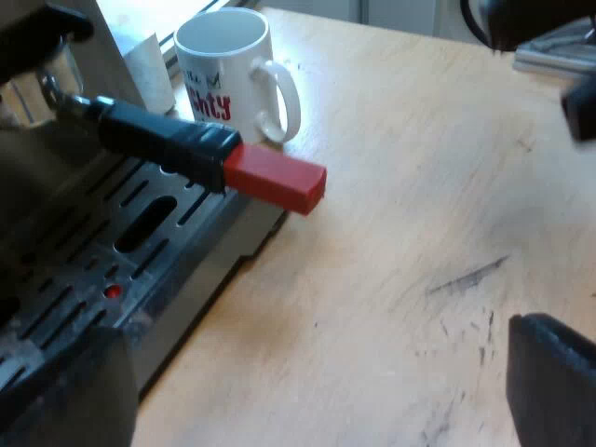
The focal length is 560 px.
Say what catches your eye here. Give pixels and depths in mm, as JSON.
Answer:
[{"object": "drip tray", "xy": [84, 270], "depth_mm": 353}, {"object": "holder", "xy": [168, 140], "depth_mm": 272}, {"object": "mug", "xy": [229, 75], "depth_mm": 462}]

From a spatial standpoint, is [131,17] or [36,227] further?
[131,17]

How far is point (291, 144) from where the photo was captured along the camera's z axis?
517 mm

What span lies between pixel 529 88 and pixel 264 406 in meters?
0.402

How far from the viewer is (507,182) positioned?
1.520 ft

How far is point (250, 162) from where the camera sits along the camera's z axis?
263 mm

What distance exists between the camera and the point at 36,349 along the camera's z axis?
31.5 cm

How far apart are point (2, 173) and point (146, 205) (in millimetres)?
89

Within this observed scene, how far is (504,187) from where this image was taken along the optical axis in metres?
0.460

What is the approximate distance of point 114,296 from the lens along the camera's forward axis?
1.112 ft

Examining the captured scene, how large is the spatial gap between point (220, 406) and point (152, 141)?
0.167 m

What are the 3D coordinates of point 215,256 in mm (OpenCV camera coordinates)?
(-59, 12, 370)

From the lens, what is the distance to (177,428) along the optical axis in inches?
13.28

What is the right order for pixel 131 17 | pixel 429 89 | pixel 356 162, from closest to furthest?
pixel 356 162
pixel 429 89
pixel 131 17

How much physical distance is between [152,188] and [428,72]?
1.070ft

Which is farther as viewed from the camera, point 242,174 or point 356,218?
point 356,218

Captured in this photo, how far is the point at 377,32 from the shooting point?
645 mm

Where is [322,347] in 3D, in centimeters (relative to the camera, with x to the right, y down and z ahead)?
(1.1, 7.2, 36.9)
